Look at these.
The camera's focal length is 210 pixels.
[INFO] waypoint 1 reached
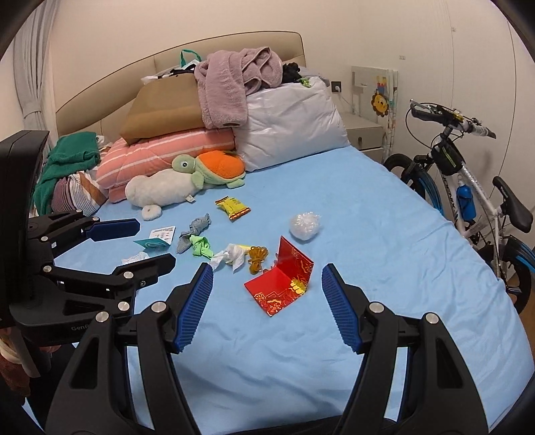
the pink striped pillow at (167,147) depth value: 0.67 m.
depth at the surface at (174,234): 0.54 m.
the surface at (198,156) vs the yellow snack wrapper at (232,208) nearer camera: The yellow snack wrapper at (232,208).
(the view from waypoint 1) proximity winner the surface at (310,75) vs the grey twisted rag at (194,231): The grey twisted rag at (194,231).
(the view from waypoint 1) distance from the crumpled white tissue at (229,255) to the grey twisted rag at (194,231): 0.15 m.
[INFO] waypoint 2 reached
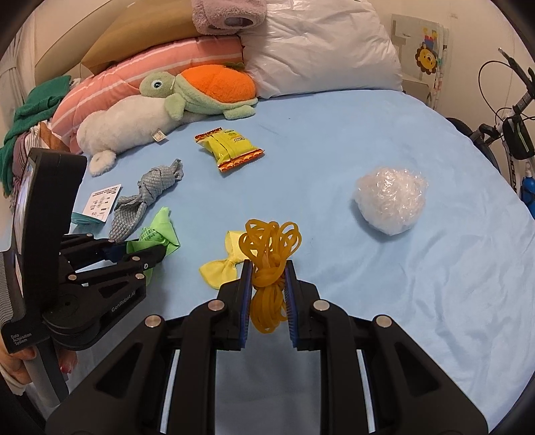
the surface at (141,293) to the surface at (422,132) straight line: 0.50 m.
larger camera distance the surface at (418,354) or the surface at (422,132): The surface at (422,132).
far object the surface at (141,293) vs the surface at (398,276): The surface at (398,276).
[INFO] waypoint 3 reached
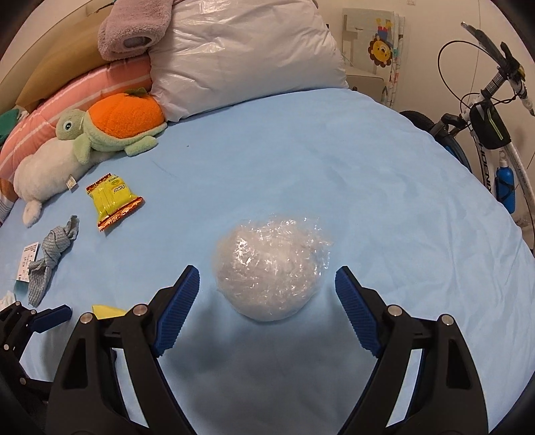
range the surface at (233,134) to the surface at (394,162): 0.24 m.
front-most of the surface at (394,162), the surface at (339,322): The surface at (339,322).
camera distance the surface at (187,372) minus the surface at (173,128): -0.23 m.
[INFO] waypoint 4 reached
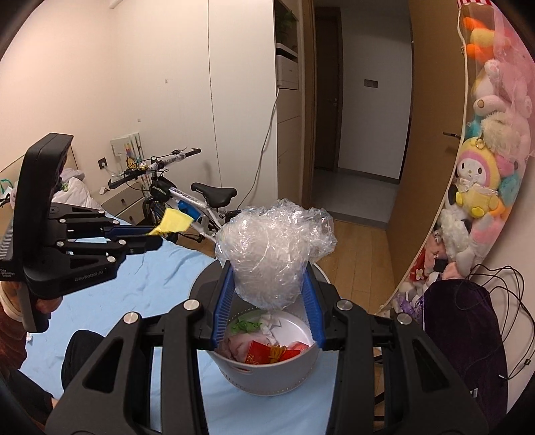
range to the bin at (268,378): 0.23 m.
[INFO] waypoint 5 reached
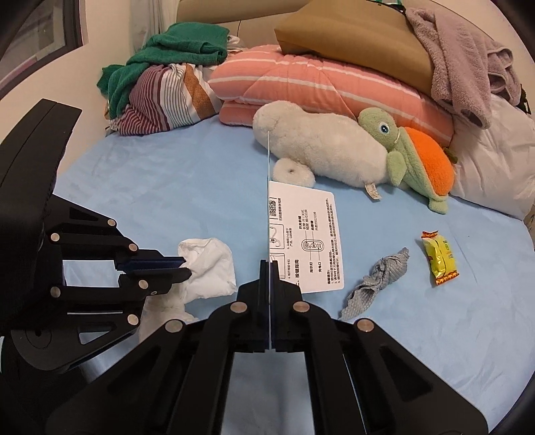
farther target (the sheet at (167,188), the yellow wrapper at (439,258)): The sheet.
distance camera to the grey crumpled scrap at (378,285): 0.21 m.
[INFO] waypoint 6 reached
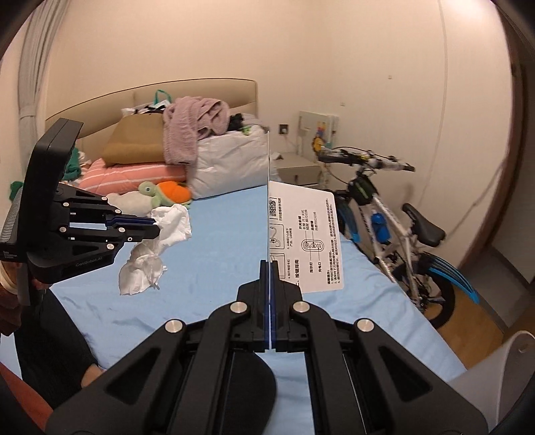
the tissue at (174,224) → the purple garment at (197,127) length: 0.84 m.
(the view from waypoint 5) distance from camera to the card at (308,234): 0.16 m.
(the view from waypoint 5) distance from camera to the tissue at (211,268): 0.17 m.
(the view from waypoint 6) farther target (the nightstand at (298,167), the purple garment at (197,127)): The nightstand.
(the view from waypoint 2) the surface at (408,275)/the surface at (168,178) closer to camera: The surface at (408,275).
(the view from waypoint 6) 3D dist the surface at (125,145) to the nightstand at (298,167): 1.19 m.
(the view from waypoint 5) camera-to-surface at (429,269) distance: 0.24 m.
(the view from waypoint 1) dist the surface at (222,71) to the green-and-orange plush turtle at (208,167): 0.37 m.
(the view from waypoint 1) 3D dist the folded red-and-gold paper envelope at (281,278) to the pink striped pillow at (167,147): 0.61 m.
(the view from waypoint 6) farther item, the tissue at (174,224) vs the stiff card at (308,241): The tissue.
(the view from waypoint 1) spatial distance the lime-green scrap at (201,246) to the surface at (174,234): 0.12 m.
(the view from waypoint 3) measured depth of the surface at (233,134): 0.30 m.
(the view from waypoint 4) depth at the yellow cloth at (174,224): 0.20 m.
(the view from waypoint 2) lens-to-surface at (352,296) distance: 0.15 m.
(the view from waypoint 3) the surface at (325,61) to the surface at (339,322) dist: 0.53 m.
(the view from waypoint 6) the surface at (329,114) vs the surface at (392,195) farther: The surface at (329,114).
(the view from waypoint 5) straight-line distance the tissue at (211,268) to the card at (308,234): 0.09 m.
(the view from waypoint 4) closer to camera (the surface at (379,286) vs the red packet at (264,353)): The red packet at (264,353).
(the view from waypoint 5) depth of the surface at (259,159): 0.42 m.
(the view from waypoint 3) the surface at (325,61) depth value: 0.38 m.
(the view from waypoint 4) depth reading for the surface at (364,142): 2.40 m.
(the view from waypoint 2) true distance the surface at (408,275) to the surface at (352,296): 0.06 m.
